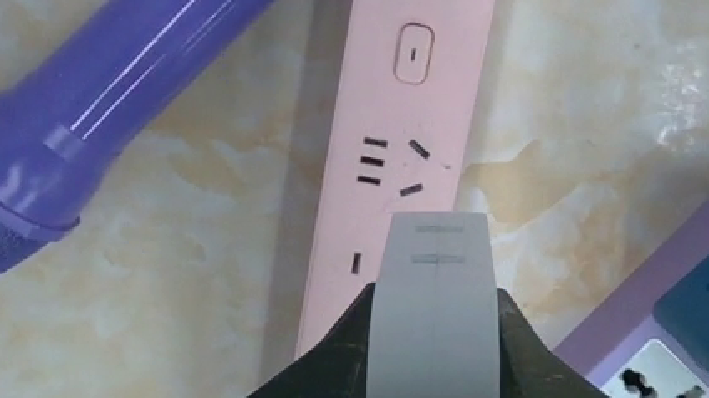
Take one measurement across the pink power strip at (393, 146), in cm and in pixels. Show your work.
Actual size ≈ 4.4 cm
Endpoints: (329, 135), (464, 159)
Size in pixels = √((464 - 329)² + (159 - 135)²) = 137 px
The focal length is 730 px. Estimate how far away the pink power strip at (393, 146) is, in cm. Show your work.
Distance from the camera = focal length × actual size / size in pixels = 730 × 4.4 / 137 = 23.4 cm
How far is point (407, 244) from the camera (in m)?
0.12
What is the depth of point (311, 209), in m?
0.27
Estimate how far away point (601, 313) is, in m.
0.28
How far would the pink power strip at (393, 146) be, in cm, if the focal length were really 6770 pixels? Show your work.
Distance from the camera = focal length × actual size / size in pixels = 6770 × 4.4 / 137 = 217.4 cm
